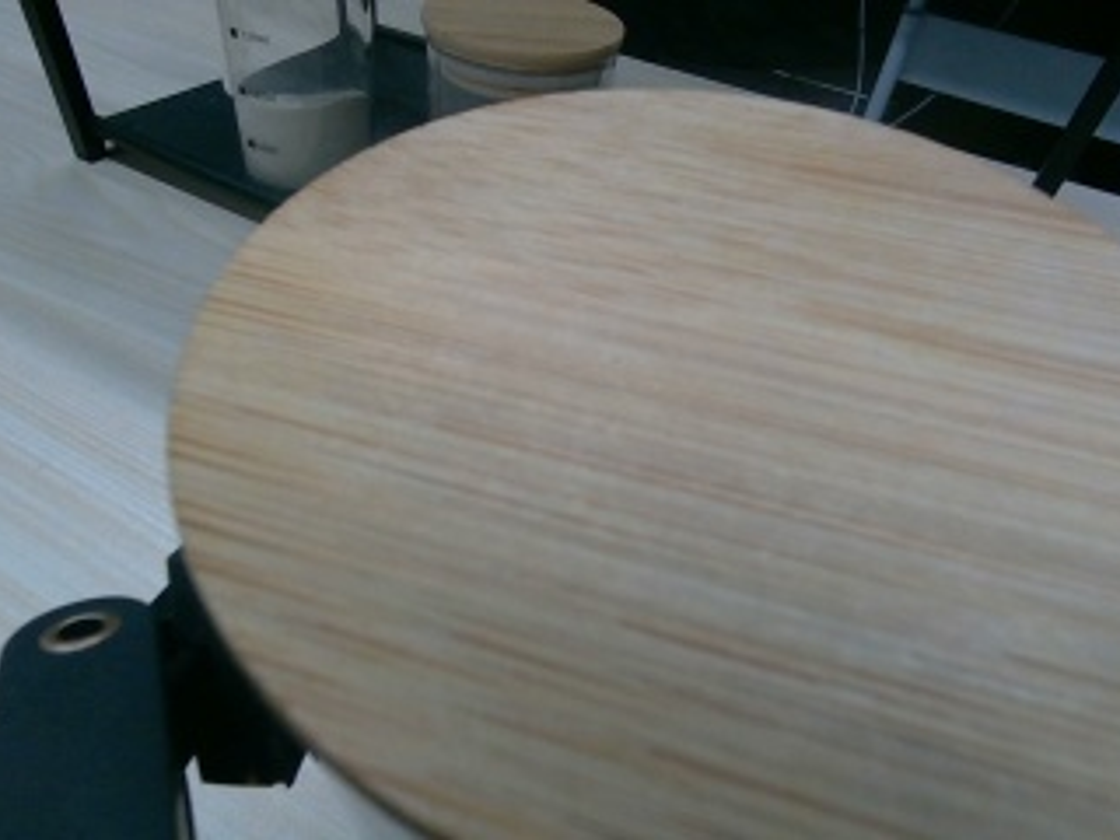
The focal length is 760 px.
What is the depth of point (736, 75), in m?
2.231
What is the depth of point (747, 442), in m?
0.059
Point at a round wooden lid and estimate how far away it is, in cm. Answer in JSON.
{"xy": [526, 40], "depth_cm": 23.5}
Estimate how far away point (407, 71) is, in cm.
42.7
